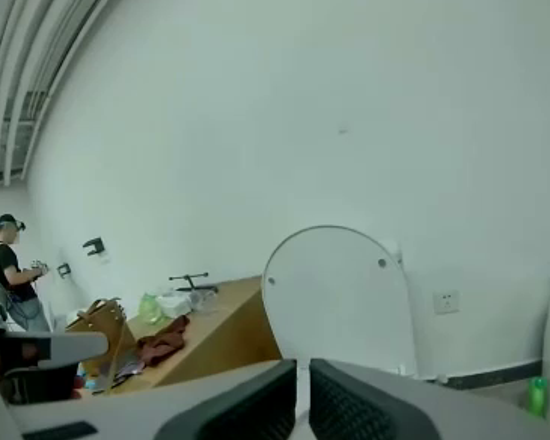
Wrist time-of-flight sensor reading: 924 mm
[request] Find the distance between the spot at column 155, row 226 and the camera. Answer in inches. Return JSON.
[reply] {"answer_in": 43.3}
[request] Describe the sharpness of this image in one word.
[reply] Soft
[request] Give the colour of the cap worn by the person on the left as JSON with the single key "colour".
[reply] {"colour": "black"}
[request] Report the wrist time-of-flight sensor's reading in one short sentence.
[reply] The wrist time-of-flight sensor reads 924 mm.
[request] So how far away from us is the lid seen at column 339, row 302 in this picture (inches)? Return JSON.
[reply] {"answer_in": 19.3}
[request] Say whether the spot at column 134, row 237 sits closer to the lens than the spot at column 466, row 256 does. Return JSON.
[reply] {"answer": false}
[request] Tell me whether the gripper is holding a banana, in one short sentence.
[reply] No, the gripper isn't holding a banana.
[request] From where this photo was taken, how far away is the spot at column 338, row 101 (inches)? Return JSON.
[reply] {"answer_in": 25.1}
